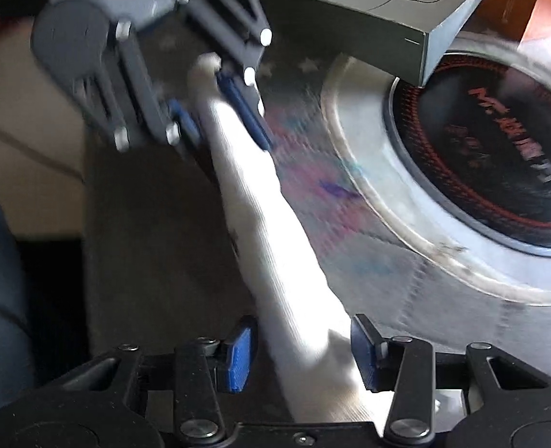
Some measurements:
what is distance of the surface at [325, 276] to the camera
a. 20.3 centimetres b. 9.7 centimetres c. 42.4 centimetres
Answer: a. 20.3 centimetres
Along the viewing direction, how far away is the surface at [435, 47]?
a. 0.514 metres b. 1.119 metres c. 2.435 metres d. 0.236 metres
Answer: d. 0.236 metres
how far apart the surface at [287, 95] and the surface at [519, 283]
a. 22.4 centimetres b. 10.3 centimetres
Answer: a. 22.4 centimetres
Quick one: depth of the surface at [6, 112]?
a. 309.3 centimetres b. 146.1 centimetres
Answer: b. 146.1 centimetres
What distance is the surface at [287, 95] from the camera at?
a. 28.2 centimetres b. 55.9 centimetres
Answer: a. 28.2 centimetres
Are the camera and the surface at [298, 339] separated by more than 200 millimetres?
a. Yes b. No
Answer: b. No
